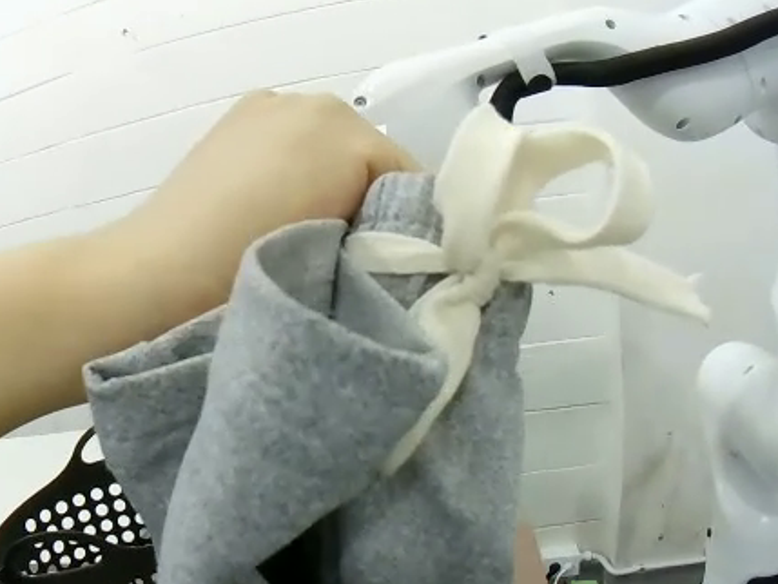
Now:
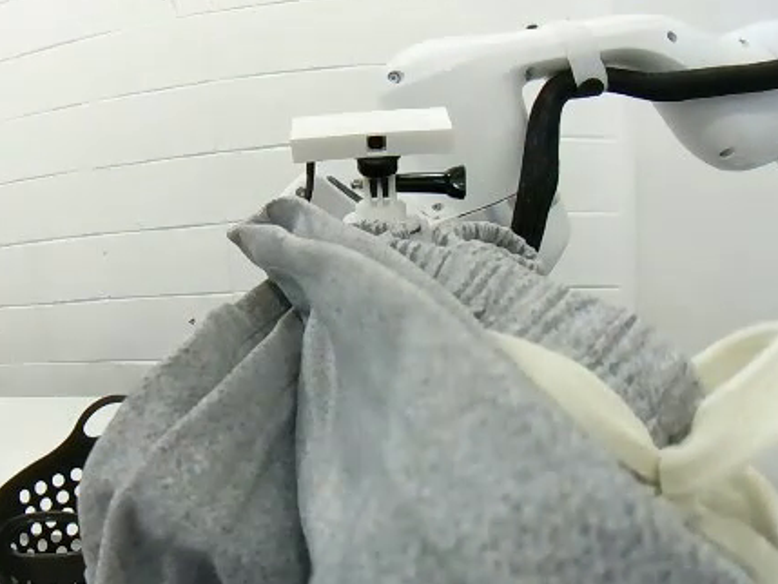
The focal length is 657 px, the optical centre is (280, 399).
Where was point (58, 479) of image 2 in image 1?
[62, 506]
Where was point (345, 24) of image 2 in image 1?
[301, 39]
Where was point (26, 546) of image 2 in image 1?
[36, 573]
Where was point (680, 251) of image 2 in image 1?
[656, 222]
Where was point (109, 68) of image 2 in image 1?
[78, 107]
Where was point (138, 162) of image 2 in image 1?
[116, 196]
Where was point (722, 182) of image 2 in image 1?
[689, 149]
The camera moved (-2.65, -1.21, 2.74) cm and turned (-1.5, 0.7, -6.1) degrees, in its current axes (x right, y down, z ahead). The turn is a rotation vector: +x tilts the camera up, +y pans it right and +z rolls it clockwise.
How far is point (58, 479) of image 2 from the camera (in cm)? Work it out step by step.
In image 1: (62, 506)
Lens distortion: too large to triangulate
Estimated depth ≈ 69.8 cm
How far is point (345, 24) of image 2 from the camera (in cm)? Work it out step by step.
In image 1: (301, 39)
Lens distortion: too large to triangulate
Estimated depth ≈ 140.2 cm
